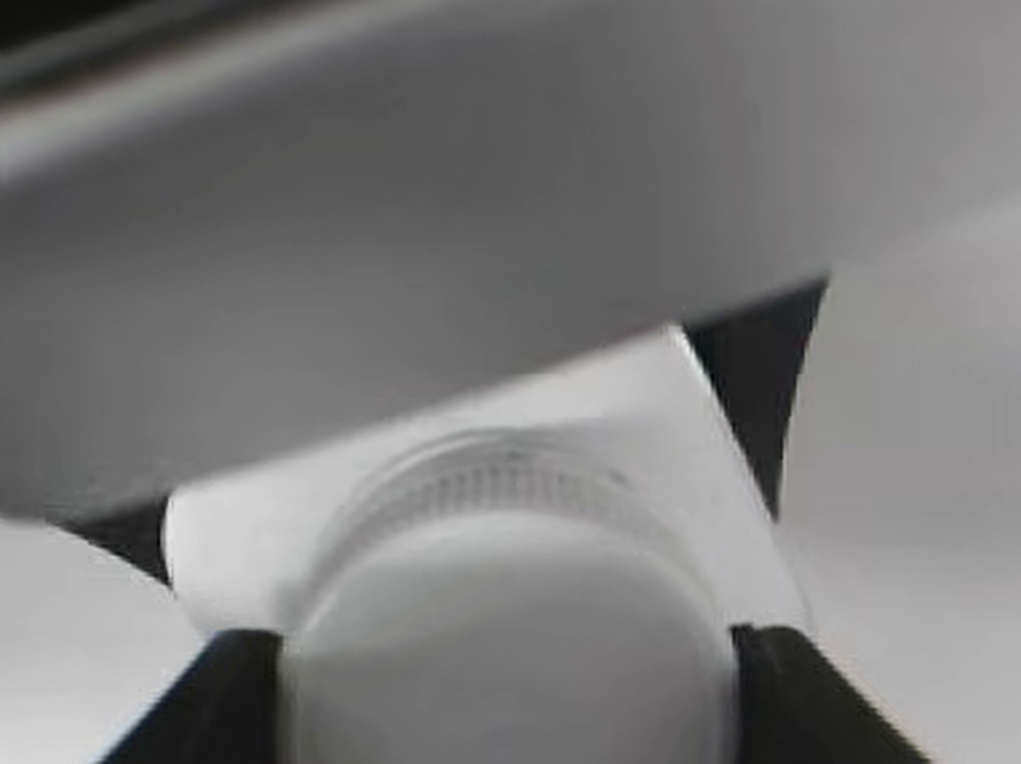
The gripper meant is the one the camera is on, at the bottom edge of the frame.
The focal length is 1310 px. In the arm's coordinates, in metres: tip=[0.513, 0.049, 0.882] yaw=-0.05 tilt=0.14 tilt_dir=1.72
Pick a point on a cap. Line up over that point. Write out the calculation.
Cap: at (503, 730)
Where the gripper would land: (509, 728)
Error right in the picture ~ 0.000 m
Error up in the picture ~ 0.006 m
Picture right, in the arm's axes = (cos(yaw), sin(yaw)) = (cos(-0.05), sin(-0.05)) = (0.999, -0.050)
Picture up, in the arm's axes = (-sin(yaw), cos(yaw)) = (0.050, 0.999)
Move = error right * picture right + error up * picture up = 0.000 * (0.999, -0.050) + 0.006 * (0.050, 0.999) = (0.000, 0.006) m
New position = tip + move = (0.513, 0.049) + (0.000, 0.006) = (0.513, 0.055) m
Distance to move = sqrt(0.000**2 + 0.006**2) = 0.006 m
Lined up to begin with (within 0.02 m)? 0.006 < 0.02, so yes
